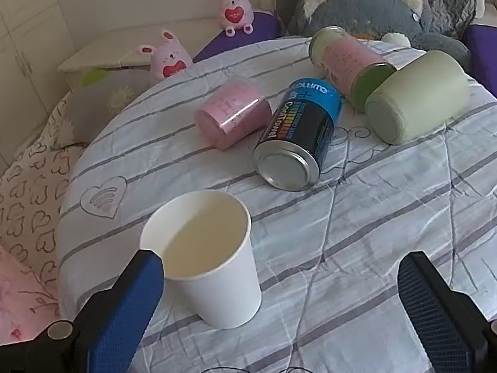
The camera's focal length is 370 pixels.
Which is closer to the camera if you compare the pink cup at <238, 110> and the can at <290, 152>? the can
Tell me how wide the can at <290, 152> is. Measure in centimeters. 5.9 cm
Edge to edge, how wide is the pink cup at <238, 110>, in centimeters? 7.8 cm
How far away from the viewer does the striped quilt at <330, 371> sit, in centimeters? 21.5 cm
